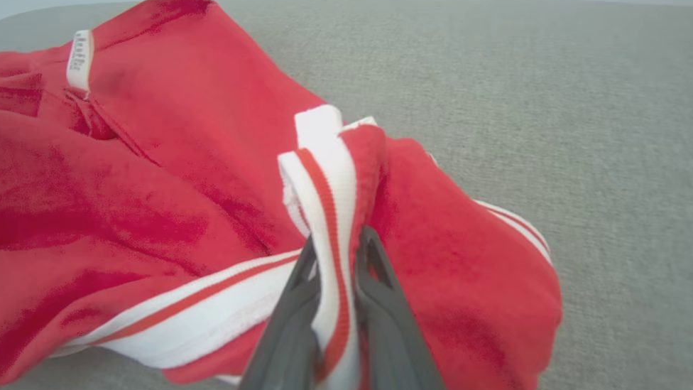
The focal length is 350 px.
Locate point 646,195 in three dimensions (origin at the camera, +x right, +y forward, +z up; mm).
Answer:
(129, 144, 0)

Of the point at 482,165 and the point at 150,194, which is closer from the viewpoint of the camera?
the point at 150,194

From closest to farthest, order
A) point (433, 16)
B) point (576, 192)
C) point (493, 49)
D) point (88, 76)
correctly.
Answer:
point (576, 192) < point (88, 76) < point (493, 49) < point (433, 16)

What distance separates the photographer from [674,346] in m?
0.110

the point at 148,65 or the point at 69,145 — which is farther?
the point at 148,65

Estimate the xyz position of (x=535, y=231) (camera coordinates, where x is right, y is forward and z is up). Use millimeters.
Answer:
(69, 126, -13)

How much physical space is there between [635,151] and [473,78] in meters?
0.090

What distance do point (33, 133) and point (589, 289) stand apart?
222 millimetres

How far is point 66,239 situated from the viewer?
13.4 cm

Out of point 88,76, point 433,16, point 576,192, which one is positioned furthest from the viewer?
point 433,16

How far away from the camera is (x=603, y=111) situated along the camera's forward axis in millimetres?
178

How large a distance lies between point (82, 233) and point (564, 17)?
0.322m

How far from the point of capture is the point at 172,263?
0.432 ft

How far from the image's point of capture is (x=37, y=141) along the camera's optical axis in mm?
135

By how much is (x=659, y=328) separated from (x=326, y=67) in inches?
8.18

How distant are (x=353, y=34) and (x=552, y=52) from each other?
0.133 m

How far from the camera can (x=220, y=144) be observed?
0.153 m

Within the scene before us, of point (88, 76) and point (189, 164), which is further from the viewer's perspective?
point (88, 76)

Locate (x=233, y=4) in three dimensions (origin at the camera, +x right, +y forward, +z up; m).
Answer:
(-0.102, 0.316, 0.172)

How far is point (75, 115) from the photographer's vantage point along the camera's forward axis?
0.568 ft

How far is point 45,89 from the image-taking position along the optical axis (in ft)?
0.587

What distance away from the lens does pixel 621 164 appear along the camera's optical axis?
0.510ft

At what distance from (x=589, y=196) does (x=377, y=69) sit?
0.136m
